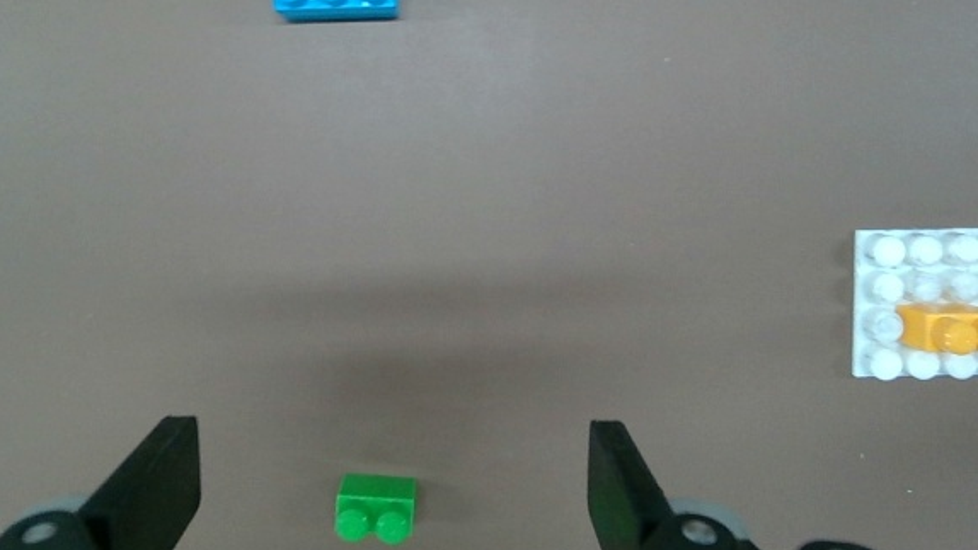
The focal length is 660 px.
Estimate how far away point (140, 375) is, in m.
0.561
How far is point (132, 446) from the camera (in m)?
0.564
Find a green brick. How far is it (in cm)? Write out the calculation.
Pixel: (373, 501)
Edges: (336, 505), (414, 512)
Size in pixels = sqrt((414 - 336)^2 + (512 - 505)^2) = 78 px
True size: about 6.3 cm
Distance from the camera = focal length * true size / size in pixels = 660 * 6.3 / 78 = 53.3 cm
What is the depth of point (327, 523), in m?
0.570
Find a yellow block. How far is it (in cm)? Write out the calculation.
Pixel: (941, 326)
Edges: (937, 303), (937, 351)
Size in pixels = 351 - 303 = 48 px
True size: about 3.9 cm
Distance from the camera = focal length * true size / size in pixels = 660 * 3.9 / 48 = 53.6 cm
